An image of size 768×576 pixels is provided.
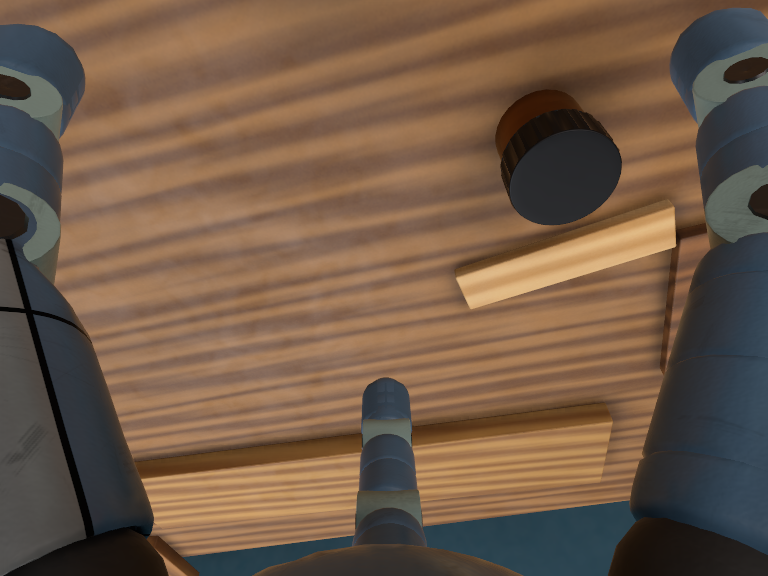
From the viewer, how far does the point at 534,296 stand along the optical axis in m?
0.466

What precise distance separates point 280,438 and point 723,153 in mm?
629

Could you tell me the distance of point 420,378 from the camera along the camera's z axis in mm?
552

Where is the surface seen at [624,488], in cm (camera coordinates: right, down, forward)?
(37.0, 30.8, 75.5)

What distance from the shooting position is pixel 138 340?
0.500 metres

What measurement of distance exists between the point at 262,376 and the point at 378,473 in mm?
424

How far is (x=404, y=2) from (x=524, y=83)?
0.095 meters

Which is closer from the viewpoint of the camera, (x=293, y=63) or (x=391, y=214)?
(x=293, y=63)

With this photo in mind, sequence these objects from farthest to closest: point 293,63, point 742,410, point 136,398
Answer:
point 136,398 → point 293,63 → point 742,410

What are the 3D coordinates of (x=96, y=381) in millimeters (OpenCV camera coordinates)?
(-36, 12, 61)

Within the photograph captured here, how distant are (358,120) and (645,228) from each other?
0.245m

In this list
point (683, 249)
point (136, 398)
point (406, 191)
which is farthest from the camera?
point (136, 398)

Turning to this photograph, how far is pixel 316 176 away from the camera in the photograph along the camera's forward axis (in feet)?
1.226

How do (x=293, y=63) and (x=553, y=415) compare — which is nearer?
(x=293, y=63)

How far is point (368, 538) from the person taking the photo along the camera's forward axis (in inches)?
4.74

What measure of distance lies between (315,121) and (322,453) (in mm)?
428

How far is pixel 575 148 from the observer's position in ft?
0.948

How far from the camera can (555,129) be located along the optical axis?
11.20 inches

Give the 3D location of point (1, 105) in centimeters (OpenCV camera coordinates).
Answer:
(-6.3, -3.0, 8.1)

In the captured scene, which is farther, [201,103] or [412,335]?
[412,335]

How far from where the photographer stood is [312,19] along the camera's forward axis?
0.299 metres

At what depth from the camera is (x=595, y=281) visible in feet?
1.489
